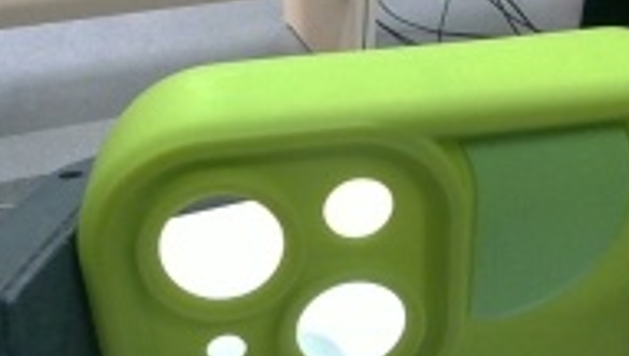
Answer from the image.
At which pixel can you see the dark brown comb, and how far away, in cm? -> Not in the image.
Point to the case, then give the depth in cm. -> <410, 291>, 7.7 cm
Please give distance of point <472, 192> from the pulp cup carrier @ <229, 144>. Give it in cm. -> Not visible.
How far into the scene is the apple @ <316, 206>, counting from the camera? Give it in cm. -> Not found.
